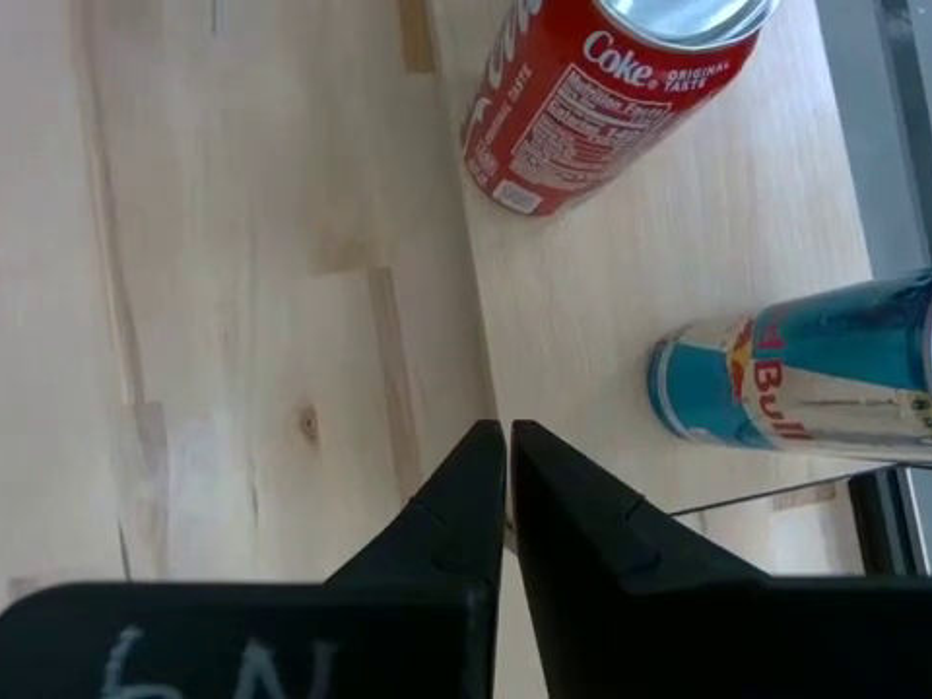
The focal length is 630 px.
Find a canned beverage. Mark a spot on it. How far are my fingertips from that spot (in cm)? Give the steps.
Where the fingertips would meet: pixel (519, 450), depth ≈ 10.9 cm
Canned beverage: pixel (917, 369), depth ≈ 14.6 cm
Forward = object depth - fingertip depth = 14.6 - 10.9 = 3.7 cm
Right of the fingertips ≈ 9.7 cm
Down from the fingertips ≈ -1.2 cm
Straight-line distance = sqrt(forward^2 + right^2 + down^2) = sqrt(3.7^2 + 9.7^2 + (-1.2)^2) = 10.5 cm
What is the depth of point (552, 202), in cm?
24.3
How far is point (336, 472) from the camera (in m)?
0.286
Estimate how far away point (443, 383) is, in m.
0.300
